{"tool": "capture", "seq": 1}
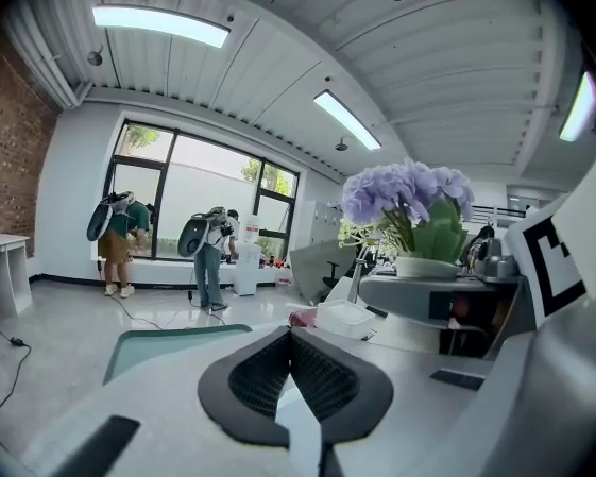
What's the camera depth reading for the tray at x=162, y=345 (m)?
0.25

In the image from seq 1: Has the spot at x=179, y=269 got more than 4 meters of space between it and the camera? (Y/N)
N

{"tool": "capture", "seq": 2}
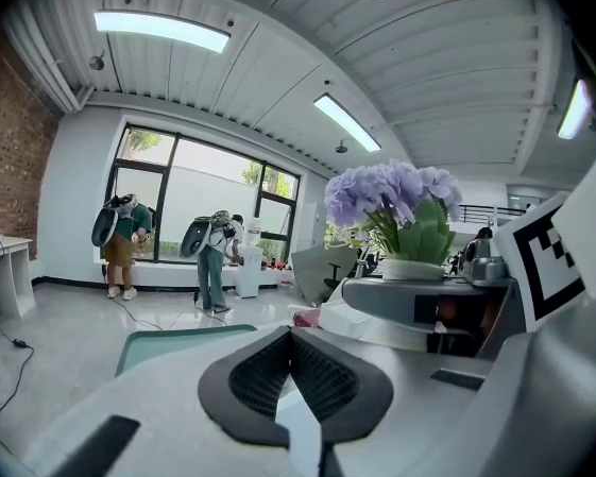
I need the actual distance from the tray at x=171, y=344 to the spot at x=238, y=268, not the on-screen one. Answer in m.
2.36

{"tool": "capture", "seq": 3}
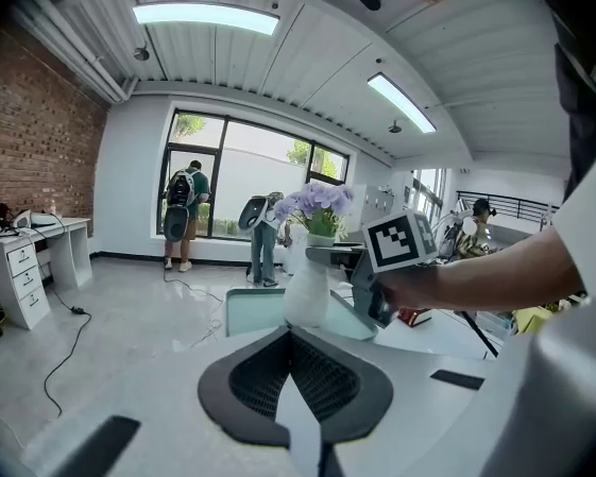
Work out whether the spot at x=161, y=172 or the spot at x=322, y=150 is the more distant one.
spot at x=322, y=150

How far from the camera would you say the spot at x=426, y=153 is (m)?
2.67

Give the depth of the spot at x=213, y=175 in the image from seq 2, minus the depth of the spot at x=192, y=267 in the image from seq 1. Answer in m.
0.36

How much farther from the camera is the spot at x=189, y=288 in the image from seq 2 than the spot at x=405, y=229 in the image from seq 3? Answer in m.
1.96

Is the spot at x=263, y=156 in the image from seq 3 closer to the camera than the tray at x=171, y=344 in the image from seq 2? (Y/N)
N

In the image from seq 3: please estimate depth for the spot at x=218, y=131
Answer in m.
2.26

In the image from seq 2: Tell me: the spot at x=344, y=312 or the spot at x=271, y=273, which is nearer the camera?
spot at x=344, y=312

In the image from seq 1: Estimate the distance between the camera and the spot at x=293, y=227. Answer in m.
3.60

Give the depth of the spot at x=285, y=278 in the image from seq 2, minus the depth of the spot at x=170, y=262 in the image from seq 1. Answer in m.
1.02

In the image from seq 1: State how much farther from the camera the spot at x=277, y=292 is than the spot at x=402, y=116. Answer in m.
1.18

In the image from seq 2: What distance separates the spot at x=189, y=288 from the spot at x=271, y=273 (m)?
1.46

